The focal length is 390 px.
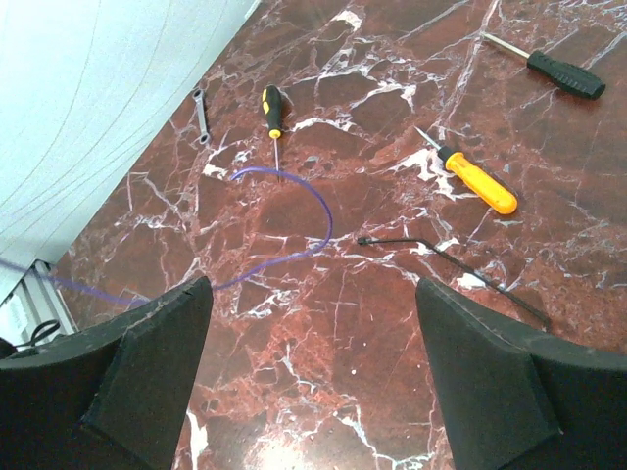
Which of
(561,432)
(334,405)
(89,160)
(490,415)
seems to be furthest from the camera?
(89,160)

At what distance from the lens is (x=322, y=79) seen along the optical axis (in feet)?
1.669

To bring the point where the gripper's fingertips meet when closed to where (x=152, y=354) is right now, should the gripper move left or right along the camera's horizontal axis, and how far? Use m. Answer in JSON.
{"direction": "left", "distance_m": 0.036}

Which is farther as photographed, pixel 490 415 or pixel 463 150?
pixel 463 150

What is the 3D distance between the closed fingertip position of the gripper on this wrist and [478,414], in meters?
0.076

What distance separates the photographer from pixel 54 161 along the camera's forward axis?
621mm

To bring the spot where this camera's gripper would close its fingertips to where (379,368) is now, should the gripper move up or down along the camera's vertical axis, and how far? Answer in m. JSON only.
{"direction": "down", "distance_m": 0.089}

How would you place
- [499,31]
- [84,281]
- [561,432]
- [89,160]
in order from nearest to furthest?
[561,432] < [499,31] < [84,281] < [89,160]

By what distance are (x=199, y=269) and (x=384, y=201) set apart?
0.237m

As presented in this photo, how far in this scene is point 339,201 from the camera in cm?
40.7

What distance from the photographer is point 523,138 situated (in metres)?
0.339

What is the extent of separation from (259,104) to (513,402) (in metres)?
0.542

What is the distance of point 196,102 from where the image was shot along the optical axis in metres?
0.632

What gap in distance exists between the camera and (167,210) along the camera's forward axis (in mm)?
551

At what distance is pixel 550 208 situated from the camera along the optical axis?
0.303 metres

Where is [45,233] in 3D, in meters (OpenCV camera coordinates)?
(-0.469, -0.008, 0.660)

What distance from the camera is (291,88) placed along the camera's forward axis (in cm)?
53.2

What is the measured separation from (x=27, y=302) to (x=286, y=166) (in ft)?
1.643

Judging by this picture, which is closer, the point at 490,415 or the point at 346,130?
the point at 490,415

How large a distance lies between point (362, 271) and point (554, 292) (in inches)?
6.03

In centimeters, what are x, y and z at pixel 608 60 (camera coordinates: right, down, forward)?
(25.5, -15.5, 33.2)

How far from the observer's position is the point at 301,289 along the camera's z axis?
1.256 ft

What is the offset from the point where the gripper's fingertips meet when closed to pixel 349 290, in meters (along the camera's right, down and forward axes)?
(0.036, 0.031, 0.208)

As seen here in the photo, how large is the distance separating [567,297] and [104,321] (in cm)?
52.8

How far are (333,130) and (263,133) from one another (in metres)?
0.112

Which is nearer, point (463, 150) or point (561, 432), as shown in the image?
point (561, 432)

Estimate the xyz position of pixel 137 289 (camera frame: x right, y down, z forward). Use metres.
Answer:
(-0.236, 0.068, 0.505)
